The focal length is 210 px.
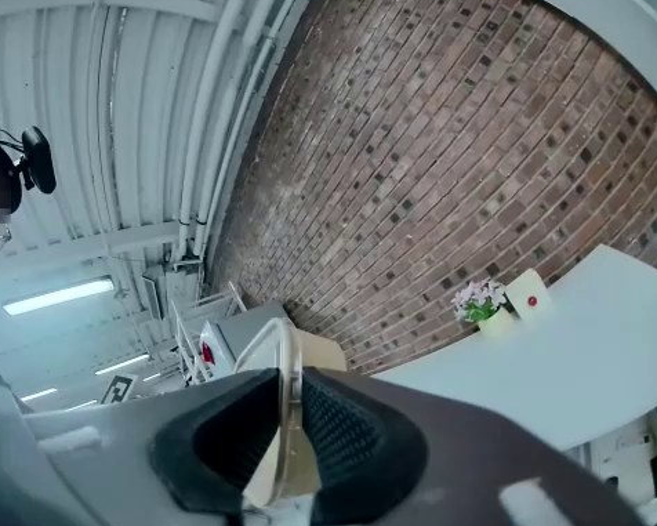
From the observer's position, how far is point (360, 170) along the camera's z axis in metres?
0.884

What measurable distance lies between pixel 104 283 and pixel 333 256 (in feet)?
6.222

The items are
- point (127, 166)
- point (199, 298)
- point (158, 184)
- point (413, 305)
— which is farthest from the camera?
point (199, 298)

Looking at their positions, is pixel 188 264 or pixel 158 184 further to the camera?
pixel 188 264

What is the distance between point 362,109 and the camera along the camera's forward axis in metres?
0.799

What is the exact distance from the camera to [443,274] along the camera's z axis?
30.78 inches

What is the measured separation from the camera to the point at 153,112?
909 millimetres

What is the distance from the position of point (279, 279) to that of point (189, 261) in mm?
1126

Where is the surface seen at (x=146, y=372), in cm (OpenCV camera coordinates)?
(-329.0, 205.5, 269.4)

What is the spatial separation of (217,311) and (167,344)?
2.475m

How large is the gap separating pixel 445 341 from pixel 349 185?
0.793 m

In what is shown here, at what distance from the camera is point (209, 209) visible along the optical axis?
1454 millimetres

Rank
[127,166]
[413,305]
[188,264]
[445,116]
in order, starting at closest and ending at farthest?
[445,116], [413,305], [127,166], [188,264]

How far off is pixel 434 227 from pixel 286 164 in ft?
2.785

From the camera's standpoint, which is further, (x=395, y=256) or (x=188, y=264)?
(x=188, y=264)

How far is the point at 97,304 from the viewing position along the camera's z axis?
1578mm

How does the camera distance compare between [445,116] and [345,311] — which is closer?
[445,116]

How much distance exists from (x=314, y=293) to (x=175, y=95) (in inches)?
62.80

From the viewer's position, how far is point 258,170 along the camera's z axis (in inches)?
50.61

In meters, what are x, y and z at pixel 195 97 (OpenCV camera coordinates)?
(-0.853, -1.155, 1.026)

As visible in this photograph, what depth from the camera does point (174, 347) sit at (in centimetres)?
294.7

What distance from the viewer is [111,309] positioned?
5.904 feet

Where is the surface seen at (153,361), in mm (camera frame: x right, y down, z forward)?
(-3065, 1781, 2716)
